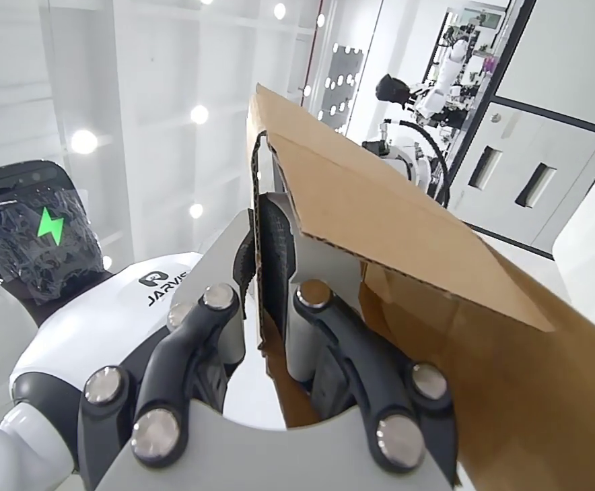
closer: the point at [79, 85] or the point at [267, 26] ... the point at [79, 85]
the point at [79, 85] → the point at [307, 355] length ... 4.03 m
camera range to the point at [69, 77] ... 2.91 m
